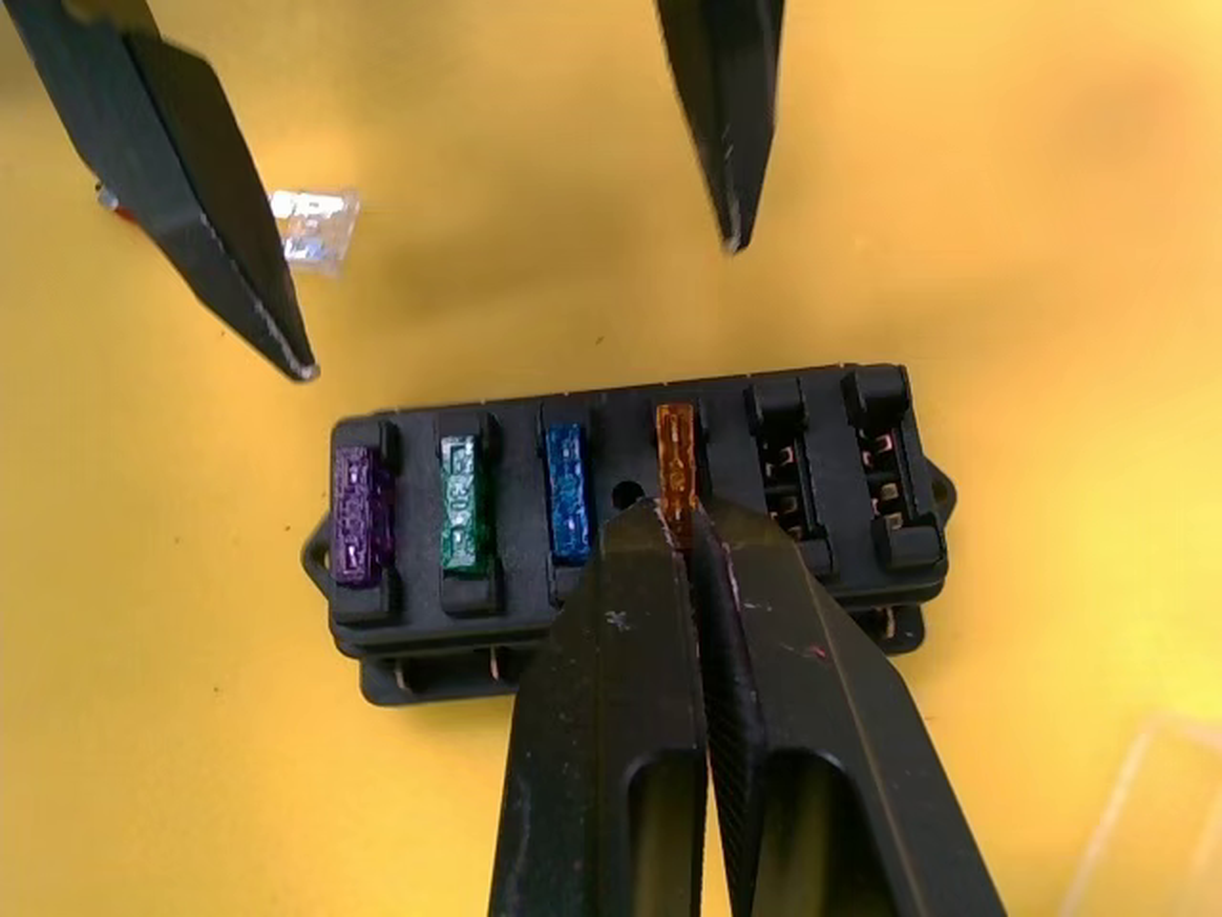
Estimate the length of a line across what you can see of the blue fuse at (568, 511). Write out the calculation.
Actual size ≈ 2.3 cm
Edge pixels: (564, 422), (572, 565)
Apparent size = sqrt((572 - 564)^2 + (565 - 422)^2) = 143 px
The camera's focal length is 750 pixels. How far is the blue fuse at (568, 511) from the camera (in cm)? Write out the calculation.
Distance from the camera = focal length * actual size / apparent size = 750 * 2.3 / 143 = 12.1 cm
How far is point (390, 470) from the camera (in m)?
0.12
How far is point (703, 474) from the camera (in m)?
0.12
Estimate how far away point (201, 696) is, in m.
0.13
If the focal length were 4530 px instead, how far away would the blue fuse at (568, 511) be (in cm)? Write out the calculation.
Distance from the camera = focal length * actual size / apparent size = 4530 * 2.3 / 143 = 72.9 cm
